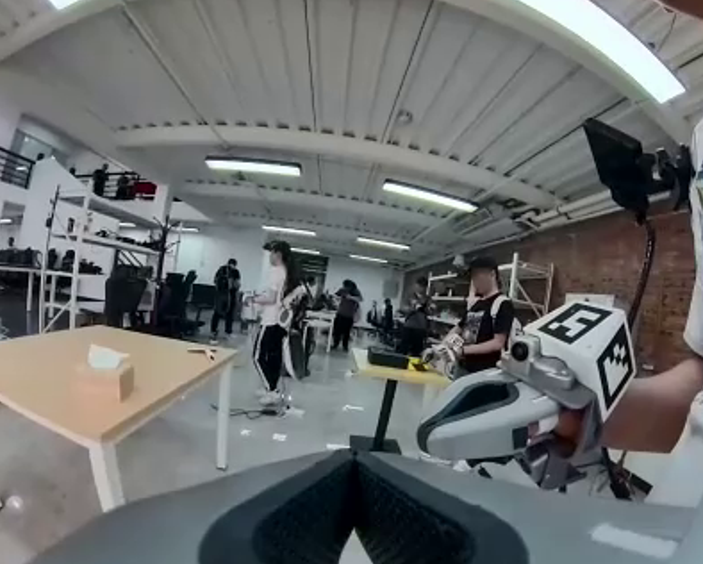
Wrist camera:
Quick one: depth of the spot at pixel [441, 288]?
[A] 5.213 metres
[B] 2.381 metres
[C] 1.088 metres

[A]

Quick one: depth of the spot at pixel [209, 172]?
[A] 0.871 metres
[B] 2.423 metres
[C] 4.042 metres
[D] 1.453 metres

[C]

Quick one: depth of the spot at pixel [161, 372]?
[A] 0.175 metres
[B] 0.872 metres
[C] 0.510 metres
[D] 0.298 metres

[B]

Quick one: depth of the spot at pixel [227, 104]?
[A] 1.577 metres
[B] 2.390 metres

[B]

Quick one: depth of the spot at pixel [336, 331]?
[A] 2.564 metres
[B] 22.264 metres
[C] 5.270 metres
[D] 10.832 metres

[C]

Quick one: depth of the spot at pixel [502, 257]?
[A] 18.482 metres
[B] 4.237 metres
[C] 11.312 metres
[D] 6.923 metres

[B]

